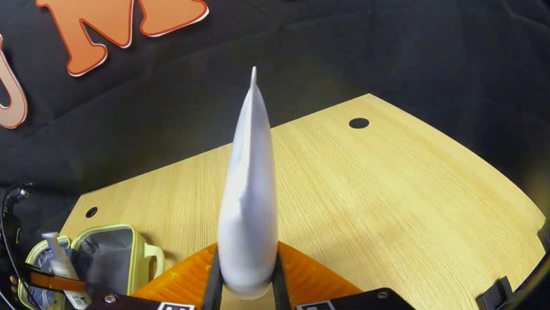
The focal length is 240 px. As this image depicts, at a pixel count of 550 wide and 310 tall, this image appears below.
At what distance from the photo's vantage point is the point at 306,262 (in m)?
0.116

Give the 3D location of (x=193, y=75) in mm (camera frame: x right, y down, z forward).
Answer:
(-184, -208, 488)

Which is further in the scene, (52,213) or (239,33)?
(52,213)

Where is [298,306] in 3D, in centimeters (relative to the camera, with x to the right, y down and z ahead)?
(1.2, 6.7, 7.3)

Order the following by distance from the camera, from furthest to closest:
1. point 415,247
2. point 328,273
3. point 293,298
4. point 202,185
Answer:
point 202,185 → point 415,247 → point 328,273 → point 293,298

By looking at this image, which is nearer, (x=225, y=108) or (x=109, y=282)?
(x=109, y=282)

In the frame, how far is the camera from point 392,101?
2.451ft

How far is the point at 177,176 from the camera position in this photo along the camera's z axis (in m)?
0.596

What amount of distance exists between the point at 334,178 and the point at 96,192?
0.722 m

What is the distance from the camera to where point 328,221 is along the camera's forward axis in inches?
14.96

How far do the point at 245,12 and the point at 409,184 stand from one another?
520 mm

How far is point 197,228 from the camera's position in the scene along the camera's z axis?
423 mm

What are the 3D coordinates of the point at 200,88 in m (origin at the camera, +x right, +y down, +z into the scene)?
(-0.176, -0.181, 0.516)

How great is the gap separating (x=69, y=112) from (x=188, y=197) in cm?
40.7

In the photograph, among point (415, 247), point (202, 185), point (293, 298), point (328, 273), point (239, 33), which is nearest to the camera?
point (293, 298)

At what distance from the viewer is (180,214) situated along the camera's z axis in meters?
0.464

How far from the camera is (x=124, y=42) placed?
36.7 cm

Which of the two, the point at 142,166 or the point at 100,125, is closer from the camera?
the point at 100,125

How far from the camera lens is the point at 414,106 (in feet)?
2.274

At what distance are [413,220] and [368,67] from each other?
0.520m

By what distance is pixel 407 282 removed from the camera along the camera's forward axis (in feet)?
0.792

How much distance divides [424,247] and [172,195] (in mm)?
544

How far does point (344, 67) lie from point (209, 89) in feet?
1.257
